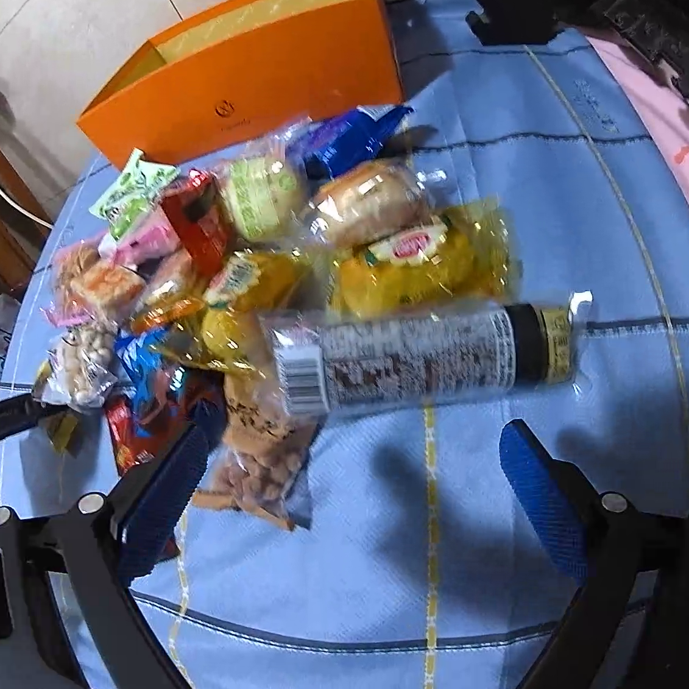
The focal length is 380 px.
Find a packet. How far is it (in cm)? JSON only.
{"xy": [442, 260], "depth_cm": 18.5}
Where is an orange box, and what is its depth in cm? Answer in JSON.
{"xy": [303, 45], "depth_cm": 24.7}
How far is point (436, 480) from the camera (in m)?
0.177
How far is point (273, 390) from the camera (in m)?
0.173
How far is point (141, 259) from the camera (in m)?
0.267
